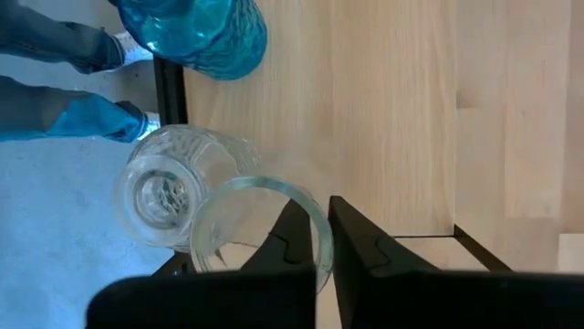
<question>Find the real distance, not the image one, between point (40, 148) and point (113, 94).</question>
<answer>~0.4 meters</answer>
